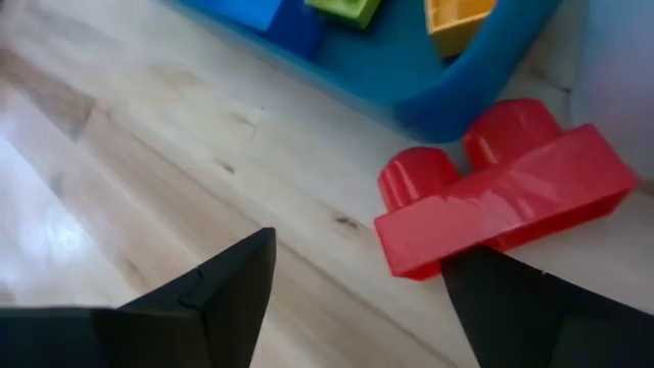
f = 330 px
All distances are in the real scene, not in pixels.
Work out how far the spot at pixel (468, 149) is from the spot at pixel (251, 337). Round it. around 0.08 m
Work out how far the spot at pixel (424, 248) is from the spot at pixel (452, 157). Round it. around 0.05 m
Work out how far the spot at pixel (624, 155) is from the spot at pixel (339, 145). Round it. around 0.10 m
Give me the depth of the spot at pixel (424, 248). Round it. around 0.09 m
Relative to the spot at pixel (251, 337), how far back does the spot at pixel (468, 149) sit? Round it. around 0.02 m
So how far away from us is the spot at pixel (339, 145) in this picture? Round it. around 0.15 m
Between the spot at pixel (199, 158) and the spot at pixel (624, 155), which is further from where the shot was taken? the spot at pixel (199, 158)
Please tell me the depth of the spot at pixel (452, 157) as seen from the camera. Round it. around 0.13 m
